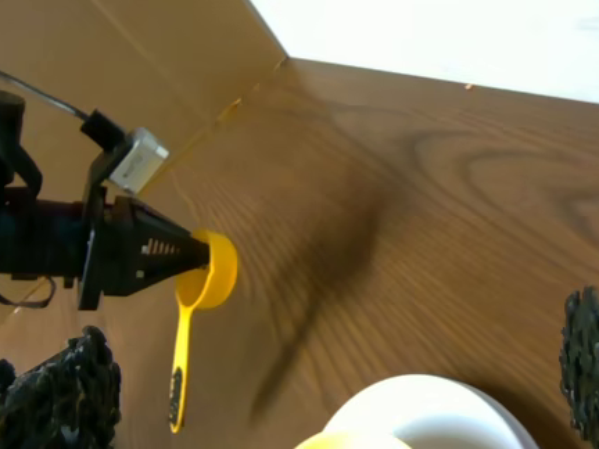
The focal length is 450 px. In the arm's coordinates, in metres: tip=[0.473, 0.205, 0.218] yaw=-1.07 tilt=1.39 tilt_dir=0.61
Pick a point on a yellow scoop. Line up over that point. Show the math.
Yellow scoop: pixel (204, 284)
Spot straight below the gripper: below the image
Offset right in the image: about -0.173 m
Offset up in the image: about 0.189 m
Image right, in the arm's axes = (cos(yaw), sin(yaw)) = (cos(-1.07), sin(-1.07)) = (0.480, -0.877)
Image up, in the arm's axes = (-sin(yaw), cos(yaw)) = (0.877, 0.480)
Move = offset right * image right + offset up * image up = -0.173 * (0.480, -0.877) + 0.189 * (0.877, 0.480) = (0.083, 0.242) m
New position = tip + move = (0.473, 0.205) + (0.083, 0.242) = (0.556, 0.447) m
Length of the move = sqrt(0.083^2 + 0.242^2) = 0.256 m
Lined up before the move (within 0.02 m)? 0.256 >= 0.02, so no
